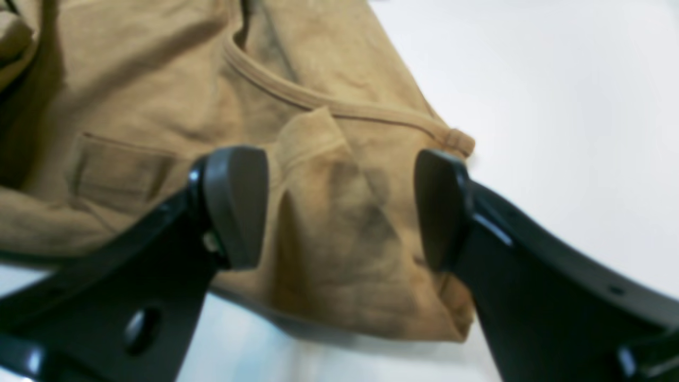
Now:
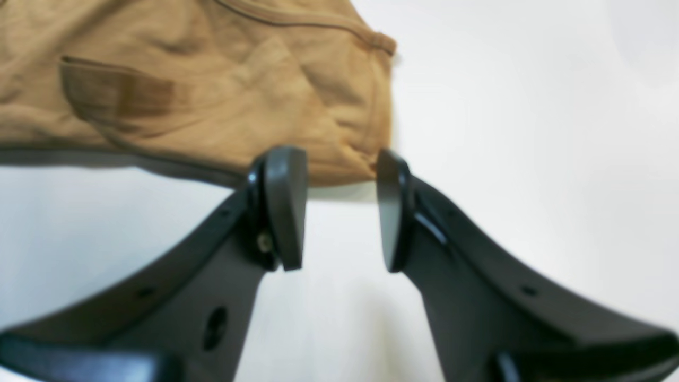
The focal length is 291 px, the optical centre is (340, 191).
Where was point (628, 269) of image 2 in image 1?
out of view
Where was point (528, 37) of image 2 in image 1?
[636, 136]
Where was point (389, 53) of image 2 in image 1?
[465, 154]
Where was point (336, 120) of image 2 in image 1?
[398, 247]
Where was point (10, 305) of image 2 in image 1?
out of view
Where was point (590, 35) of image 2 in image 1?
out of view
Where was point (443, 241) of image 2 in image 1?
on the gripper
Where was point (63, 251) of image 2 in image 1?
out of view
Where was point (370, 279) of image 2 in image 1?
out of view
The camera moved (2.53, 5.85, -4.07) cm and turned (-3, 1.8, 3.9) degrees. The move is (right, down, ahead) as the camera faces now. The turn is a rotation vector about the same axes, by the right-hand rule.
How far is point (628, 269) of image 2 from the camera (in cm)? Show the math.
Same point in image 1: out of view, so can't triangulate
Estimated depth ≈ 17.9 cm
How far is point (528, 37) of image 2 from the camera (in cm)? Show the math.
Same point in image 1: (636, 136)
Lens distortion: small
With the camera's turn undone = (636, 136) rotated by (3, -1.8, -3.9) degrees = (617, 103)
Disparity in x = 617 - 528 = 89 px
Pixels from centre = 617 - 340 = 277 px
Depth = (focal length × move right - pixels from centre × move ahead) / disparity = (291 × 2.53 - 277 × (-4.07)) / 89 = (736.23 - (-1127.39)) / 89 = 1863.62 / 89 = 20.9 cm
